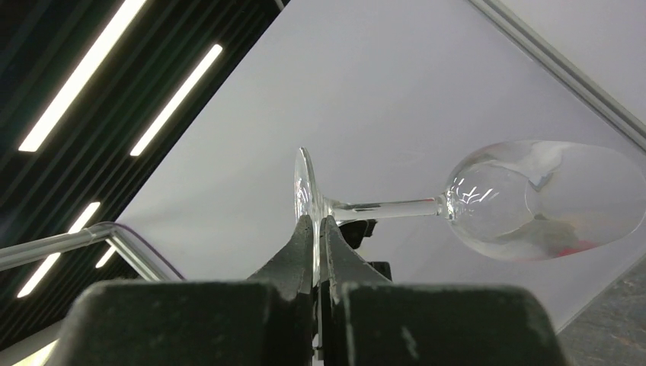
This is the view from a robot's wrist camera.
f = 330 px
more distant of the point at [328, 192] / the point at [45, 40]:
The point at [45, 40]
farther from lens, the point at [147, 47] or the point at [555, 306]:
The point at [147, 47]
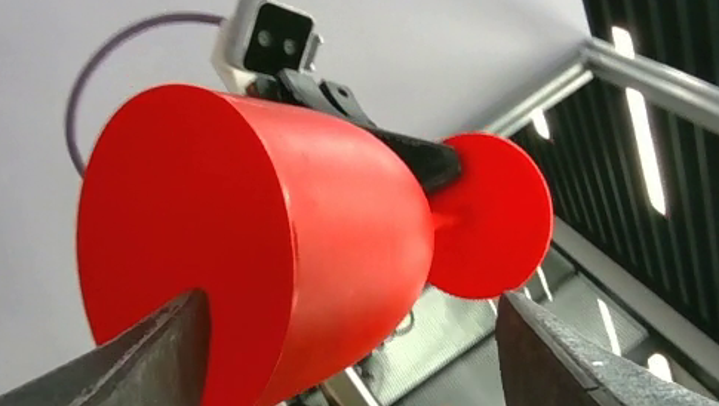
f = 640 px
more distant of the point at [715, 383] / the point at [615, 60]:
The point at [715, 383]
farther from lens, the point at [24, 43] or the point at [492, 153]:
The point at [24, 43]
